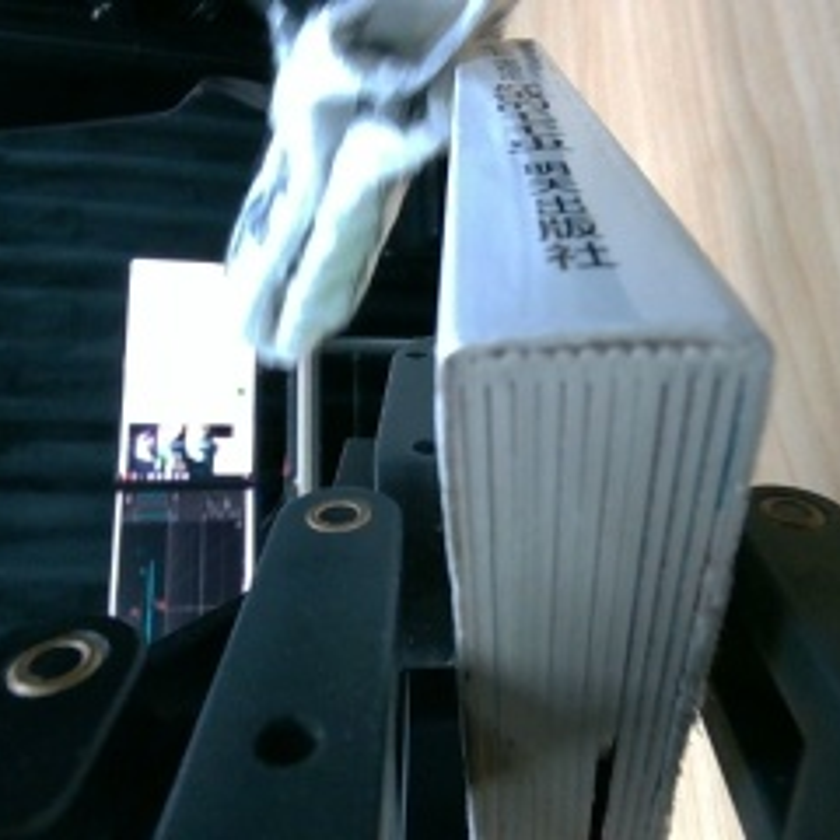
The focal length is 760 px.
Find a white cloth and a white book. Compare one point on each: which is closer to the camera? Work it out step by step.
White cloth: at (365, 50), depth ~ 14.7 cm
White book: at (603, 351), depth ~ 5.3 cm
Depths: 5.3 < 14.7
Closer to the camera: white book
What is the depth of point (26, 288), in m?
2.131
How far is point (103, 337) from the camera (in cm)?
210.4
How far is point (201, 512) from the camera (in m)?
1.871
